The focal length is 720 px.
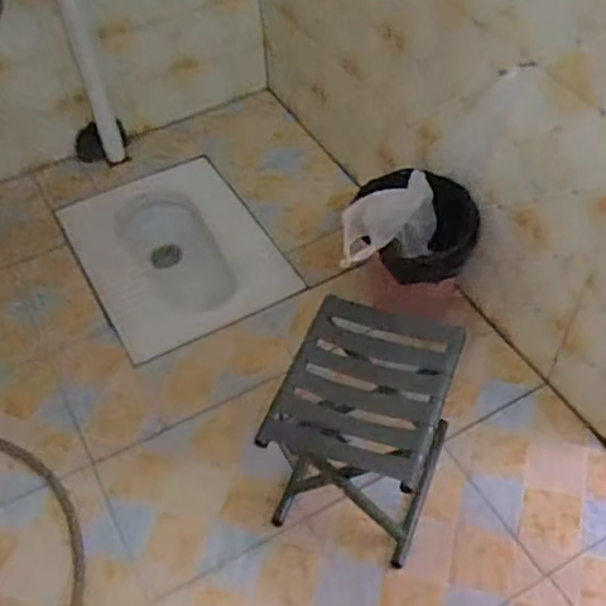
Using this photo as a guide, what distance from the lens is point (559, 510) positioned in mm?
1229

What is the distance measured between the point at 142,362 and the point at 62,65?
719 mm

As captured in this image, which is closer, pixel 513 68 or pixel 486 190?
pixel 513 68

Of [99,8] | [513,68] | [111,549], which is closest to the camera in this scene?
[513,68]

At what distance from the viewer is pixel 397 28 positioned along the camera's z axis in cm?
151.4

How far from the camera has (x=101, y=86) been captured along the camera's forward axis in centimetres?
178.2

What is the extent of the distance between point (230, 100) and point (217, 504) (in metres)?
1.17

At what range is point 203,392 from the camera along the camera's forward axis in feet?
4.68

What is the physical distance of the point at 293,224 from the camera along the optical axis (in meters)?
1.72

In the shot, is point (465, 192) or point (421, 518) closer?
point (421, 518)

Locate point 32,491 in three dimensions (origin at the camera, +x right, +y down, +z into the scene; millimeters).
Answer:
(-487, 340, 1306)

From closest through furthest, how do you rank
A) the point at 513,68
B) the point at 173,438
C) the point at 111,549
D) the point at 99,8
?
the point at 513,68, the point at 111,549, the point at 173,438, the point at 99,8

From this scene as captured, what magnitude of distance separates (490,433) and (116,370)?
2.478 ft

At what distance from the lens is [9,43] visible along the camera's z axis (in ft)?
5.19

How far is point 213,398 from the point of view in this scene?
1415 mm

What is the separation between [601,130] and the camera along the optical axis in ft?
3.45

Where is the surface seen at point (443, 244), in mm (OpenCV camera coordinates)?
(272, -113, 1392)

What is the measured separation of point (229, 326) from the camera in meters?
1.57

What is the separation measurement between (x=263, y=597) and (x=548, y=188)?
0.82 m

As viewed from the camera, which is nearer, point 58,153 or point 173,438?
point 173,438

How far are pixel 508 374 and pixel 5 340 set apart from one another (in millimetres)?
1061

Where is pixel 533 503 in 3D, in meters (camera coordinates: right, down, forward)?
(0.401, 0.349, 1.238)

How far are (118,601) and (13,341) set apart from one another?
25.91 inches
